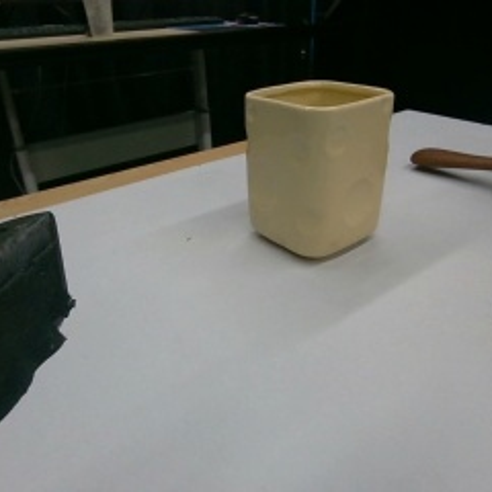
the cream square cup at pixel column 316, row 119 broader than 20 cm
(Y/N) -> N
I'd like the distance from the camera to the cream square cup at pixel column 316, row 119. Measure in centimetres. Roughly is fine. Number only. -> 27
